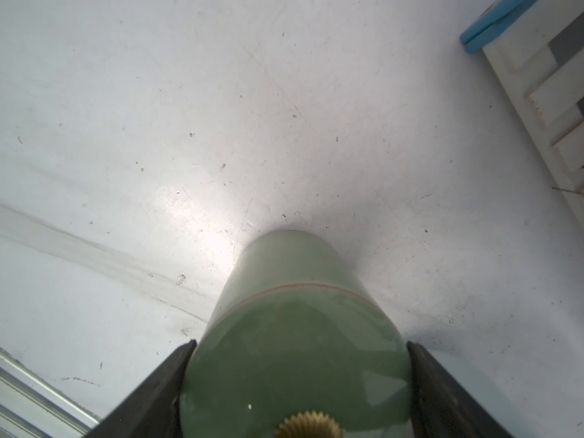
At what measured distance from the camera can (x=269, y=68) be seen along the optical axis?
5.36 inches

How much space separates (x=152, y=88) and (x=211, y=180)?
0.056 m

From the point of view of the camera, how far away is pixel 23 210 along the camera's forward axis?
157 mm

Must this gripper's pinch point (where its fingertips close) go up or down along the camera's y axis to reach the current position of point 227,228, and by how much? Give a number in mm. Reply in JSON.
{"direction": "up", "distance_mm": 45}

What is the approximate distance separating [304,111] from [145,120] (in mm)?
92

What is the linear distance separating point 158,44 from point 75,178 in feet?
0.291

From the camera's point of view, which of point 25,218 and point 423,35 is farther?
point 25,218

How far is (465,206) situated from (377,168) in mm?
63

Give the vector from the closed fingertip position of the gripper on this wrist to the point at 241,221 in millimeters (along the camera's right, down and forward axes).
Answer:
(-37, -50, 62)

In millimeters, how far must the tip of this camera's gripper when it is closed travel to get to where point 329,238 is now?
78

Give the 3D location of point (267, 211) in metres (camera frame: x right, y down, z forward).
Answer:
(-0.015, -0.005, 0.155)

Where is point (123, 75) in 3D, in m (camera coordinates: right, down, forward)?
(-0.092, -0.073, 0.138)

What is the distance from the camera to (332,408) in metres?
0.064

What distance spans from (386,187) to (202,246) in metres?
0.123

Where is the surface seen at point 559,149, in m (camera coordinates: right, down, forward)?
(0.149, -0.036, 0.130)

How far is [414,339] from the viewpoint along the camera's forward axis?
0.176 metres

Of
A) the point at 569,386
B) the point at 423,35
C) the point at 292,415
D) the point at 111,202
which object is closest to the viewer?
the point at 292,415

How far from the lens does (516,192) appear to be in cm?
15.0

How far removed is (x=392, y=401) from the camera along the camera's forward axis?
7.0 cm

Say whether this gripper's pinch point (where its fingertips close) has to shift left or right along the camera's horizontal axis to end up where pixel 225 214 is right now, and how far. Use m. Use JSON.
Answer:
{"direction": "left", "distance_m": 0.046}

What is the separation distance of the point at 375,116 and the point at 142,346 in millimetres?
214

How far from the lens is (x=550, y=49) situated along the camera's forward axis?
0.398 feet

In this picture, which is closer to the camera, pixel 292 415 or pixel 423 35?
pixel 292 415

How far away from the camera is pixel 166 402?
7.4 centimetres

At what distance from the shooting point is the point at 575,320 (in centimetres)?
17.1

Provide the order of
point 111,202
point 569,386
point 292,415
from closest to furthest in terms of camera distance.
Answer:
point 292,415, point 111,202, point 569,386

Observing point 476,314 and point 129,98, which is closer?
point 129,98
